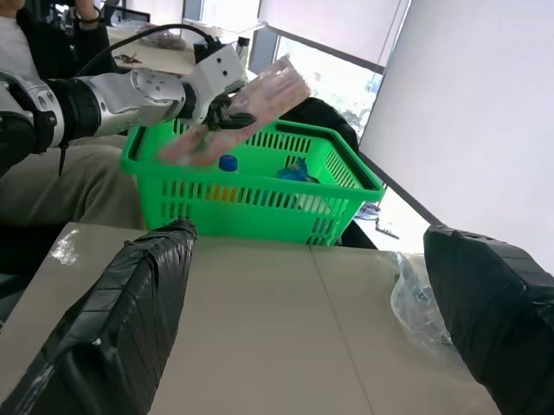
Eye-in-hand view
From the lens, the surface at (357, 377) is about 0.390 m away.
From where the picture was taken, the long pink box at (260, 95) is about 0.501 m away.
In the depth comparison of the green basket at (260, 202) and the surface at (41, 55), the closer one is the green basket at (260, 202).
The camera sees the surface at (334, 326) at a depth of 0.450 m.
